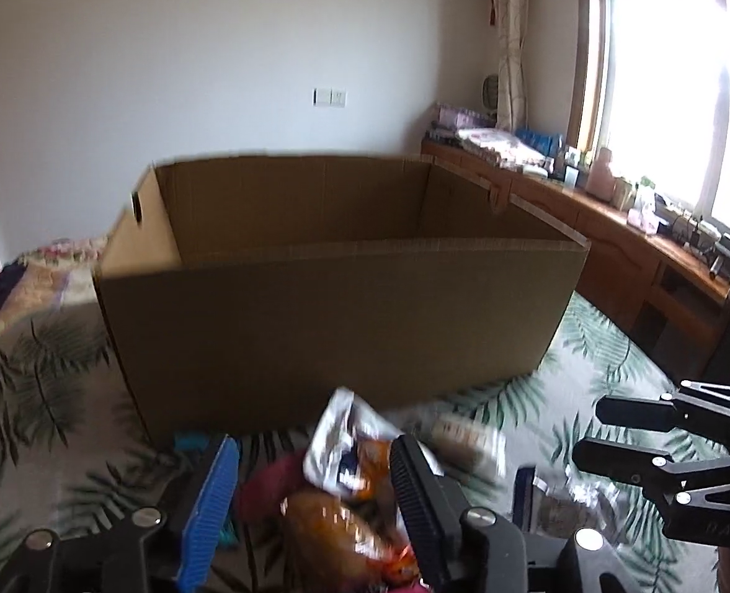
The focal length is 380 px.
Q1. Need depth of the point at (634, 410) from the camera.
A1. 17.5 cm

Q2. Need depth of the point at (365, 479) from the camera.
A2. 17.3 cm

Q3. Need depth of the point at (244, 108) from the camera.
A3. 167.7 cm

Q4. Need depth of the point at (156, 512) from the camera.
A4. 6.5 cm

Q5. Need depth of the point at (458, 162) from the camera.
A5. 187.6 cm

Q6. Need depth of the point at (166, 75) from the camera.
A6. 141.9 cm

